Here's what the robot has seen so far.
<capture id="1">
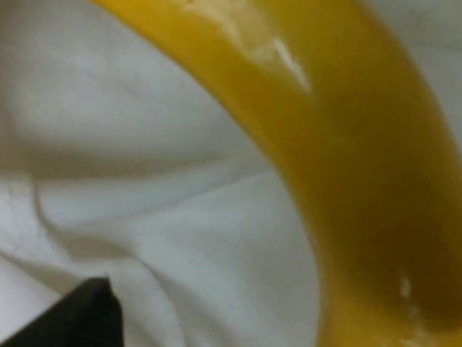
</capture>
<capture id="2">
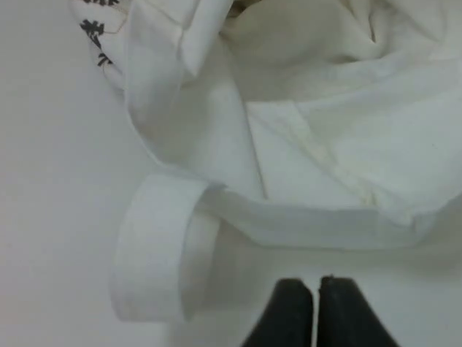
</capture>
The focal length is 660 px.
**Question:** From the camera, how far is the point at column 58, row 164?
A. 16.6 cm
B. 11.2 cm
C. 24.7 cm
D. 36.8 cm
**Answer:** D

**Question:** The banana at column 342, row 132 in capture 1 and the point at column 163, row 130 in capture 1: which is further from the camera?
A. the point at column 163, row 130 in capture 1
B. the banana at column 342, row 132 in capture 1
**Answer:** A

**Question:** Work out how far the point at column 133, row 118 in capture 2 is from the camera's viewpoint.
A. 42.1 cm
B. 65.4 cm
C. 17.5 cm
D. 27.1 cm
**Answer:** D

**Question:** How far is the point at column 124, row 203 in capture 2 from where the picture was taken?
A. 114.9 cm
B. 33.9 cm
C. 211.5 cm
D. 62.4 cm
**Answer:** B

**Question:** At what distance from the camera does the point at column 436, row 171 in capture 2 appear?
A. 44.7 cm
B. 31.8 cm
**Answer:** B

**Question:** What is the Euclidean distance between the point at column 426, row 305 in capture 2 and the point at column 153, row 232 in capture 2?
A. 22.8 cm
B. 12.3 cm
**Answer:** B

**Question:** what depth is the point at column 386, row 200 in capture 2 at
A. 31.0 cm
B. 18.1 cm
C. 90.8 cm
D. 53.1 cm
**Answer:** A

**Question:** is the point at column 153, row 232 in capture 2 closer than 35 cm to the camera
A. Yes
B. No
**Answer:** A

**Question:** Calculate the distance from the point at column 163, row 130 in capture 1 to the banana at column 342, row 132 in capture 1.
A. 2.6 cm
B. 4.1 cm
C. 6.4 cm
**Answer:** C

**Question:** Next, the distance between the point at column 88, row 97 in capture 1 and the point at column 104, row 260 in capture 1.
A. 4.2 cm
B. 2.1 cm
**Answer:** A

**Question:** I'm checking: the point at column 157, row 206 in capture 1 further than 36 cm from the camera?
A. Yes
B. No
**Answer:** B

